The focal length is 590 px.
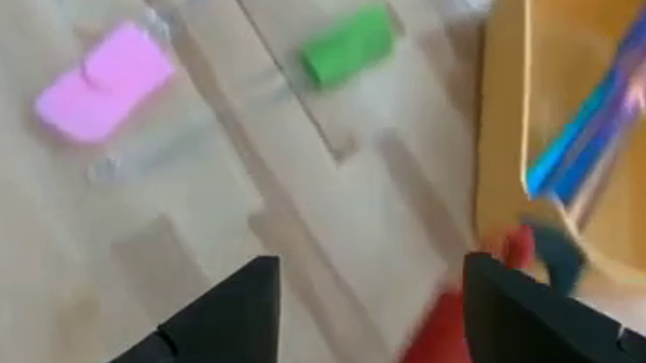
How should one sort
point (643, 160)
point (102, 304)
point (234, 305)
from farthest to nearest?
point (643, 160)
point (102, 304)
point (234, 305)

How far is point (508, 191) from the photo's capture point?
295mm

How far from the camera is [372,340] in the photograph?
0.285 metres

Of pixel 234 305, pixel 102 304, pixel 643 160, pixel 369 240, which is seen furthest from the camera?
pixel 643 160

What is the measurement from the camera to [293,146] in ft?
0.970

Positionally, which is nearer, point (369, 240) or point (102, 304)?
point (102, 304)

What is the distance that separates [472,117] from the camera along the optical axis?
1.140ft

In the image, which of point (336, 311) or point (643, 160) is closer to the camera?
point (336, 311)

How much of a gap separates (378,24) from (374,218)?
10.9cm

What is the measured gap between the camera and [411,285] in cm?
30.1

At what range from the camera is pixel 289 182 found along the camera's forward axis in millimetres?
290

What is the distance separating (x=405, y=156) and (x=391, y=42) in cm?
6.7

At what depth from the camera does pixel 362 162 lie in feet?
1.016

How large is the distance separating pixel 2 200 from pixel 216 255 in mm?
90

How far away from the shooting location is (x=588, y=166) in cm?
32.9

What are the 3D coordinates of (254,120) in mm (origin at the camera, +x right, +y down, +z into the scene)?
(-33, -30, 291)

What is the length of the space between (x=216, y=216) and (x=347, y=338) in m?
0.084

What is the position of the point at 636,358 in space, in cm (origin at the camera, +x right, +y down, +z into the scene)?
(3.5, 2.0, 6.5)

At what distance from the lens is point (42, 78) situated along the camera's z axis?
25.7cm

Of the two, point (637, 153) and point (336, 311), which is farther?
point (637, 153)

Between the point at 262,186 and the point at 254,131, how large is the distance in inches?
1.09

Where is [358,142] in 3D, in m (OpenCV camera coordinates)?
(0.019, -0.020, 0.312)

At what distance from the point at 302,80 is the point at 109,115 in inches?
3.87
